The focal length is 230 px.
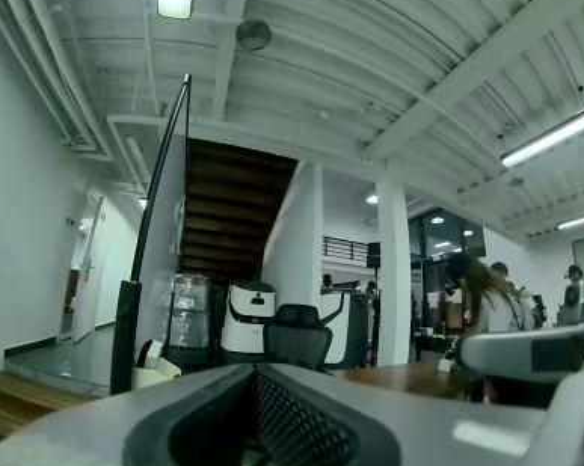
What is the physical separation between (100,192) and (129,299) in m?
3.47

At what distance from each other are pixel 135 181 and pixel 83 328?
2.30 m

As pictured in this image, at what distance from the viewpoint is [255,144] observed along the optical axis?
2.12 meters

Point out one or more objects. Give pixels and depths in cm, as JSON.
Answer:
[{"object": "whiteboard", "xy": [157, 205], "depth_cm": 42.5}]

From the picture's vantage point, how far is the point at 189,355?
6.804ft

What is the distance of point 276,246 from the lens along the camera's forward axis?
3.01 m

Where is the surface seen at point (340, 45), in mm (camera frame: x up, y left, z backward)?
(1351, -405, -1437)

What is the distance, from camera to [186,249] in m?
3.02

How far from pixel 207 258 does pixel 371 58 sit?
10.011ft

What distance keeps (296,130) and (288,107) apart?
0.797ft

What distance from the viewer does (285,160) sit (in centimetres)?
255.7

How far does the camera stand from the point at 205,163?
241.4 centimetres

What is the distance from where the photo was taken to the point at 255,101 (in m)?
1.90

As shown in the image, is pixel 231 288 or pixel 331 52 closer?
pixel 331 52

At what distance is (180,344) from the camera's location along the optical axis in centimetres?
209.3

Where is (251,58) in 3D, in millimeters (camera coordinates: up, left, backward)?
(1340, 252, -1494)

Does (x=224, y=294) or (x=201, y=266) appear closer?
(x=224, y=294)

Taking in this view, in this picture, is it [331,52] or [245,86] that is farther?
[245,86]
